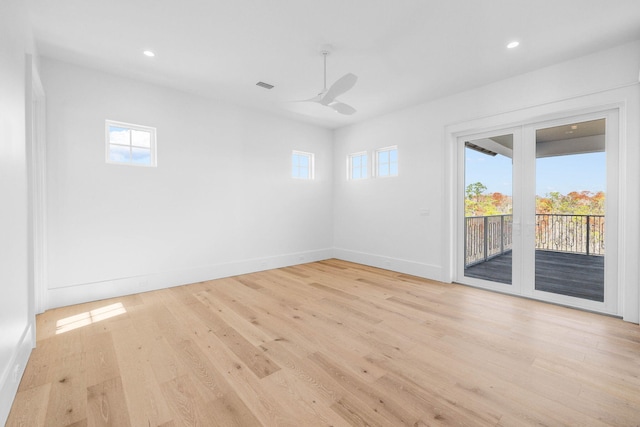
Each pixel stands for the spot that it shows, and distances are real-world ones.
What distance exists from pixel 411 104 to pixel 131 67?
13.7 ft

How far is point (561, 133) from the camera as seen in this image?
11.7 feet

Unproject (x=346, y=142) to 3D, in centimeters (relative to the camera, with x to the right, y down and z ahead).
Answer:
(58, -155, 614)

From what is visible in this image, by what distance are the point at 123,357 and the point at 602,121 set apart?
549cm

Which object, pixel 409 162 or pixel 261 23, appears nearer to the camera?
pixel 261 23

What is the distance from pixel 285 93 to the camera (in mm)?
4367

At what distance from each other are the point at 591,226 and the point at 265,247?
477 centimetres

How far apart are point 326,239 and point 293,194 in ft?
4.42

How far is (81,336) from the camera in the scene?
2.69m

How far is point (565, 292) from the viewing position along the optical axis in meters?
3.49

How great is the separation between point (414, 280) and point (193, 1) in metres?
4.51

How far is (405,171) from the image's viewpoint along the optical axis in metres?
5.08

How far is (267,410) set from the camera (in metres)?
1.71

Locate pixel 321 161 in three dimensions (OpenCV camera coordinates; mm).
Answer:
(33, -1159, 6262)

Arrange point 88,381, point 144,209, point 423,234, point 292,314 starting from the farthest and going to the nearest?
point 423,234
point 144,209
point 292,314
point 88,381

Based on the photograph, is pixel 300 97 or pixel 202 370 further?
pixel 300 97

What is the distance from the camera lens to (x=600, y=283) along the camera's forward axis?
3297 mm

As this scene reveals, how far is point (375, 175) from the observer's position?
567 cm

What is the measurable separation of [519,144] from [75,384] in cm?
529

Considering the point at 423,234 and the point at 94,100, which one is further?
the point at 423,234

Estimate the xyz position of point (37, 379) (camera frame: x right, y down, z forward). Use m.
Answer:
(-2.03, 1.19, 2.02)

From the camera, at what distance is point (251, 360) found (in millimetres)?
2260

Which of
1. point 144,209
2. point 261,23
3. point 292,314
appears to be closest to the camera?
point 261,23
